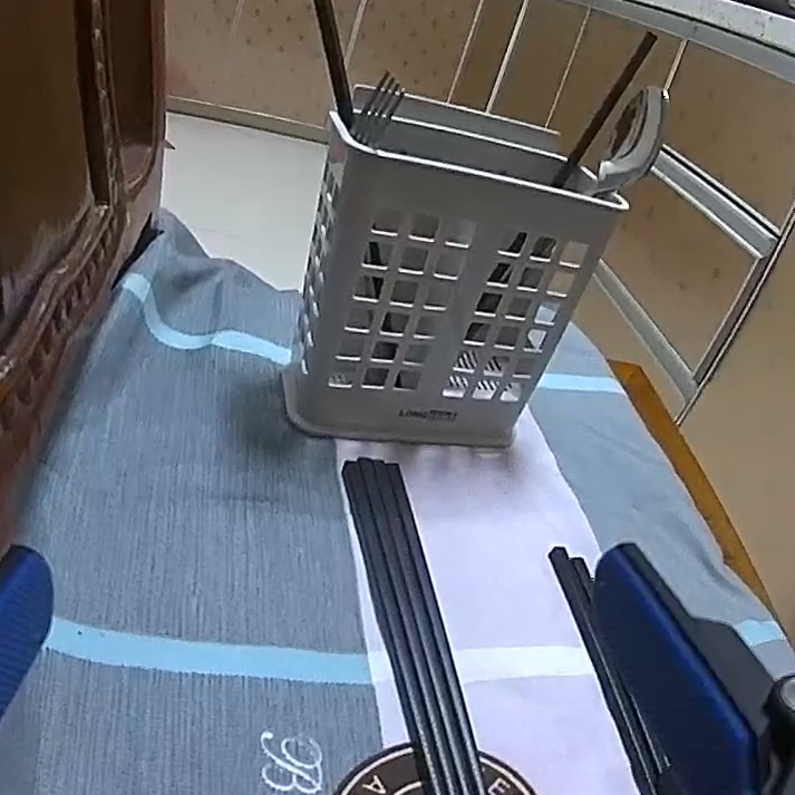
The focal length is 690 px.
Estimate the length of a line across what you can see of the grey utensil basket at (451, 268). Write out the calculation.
Real span: about 18.3 cm
Edges: (428, 443), (487, 116)
Apparent span = sqrt((487 - 428)^2 + (443 - 116)^2) = 332 px
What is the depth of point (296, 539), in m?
0.299
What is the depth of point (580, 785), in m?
0.214
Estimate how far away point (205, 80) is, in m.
2.131
